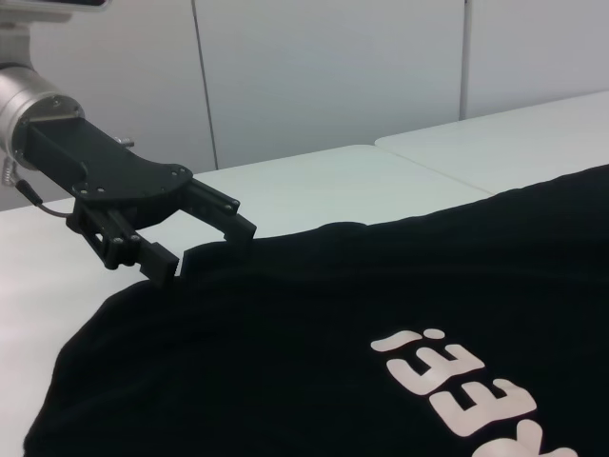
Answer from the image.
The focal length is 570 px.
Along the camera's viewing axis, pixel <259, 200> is 63.2cm out.
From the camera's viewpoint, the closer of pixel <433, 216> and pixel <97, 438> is pixel <97, 438>.
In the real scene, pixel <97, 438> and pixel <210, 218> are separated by 16.0cm, point to point.
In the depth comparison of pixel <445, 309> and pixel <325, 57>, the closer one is pixel <445, 309>.
